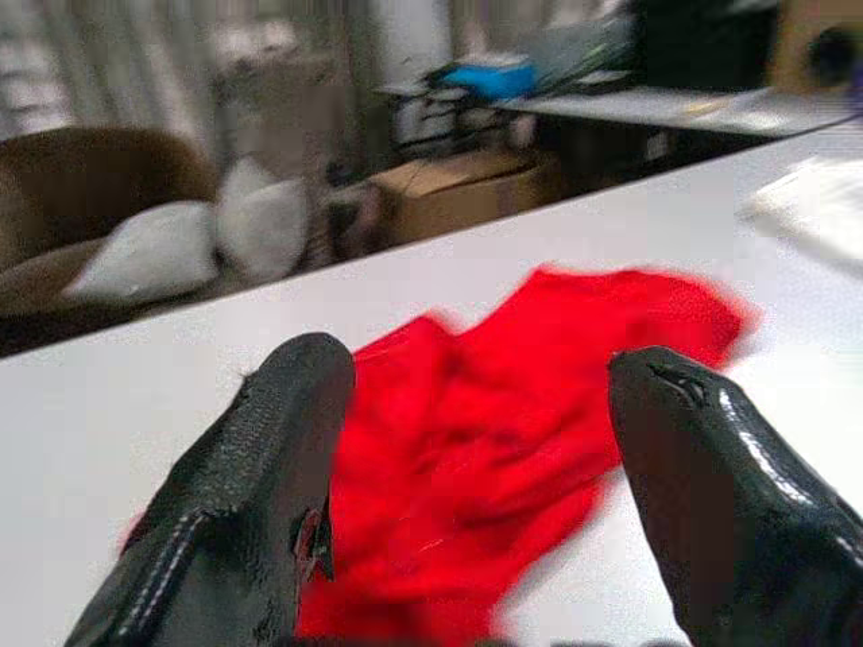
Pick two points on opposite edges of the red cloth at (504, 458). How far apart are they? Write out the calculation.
Real size ≈ 15.3 cm
Opposite edges: (372, 345), (581, 524)
Apparent size = √((581 − 372)² + (524 − 345)²) = 275 px
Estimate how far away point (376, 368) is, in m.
0.310
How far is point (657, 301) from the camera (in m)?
0.399
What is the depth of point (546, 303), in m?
0.437
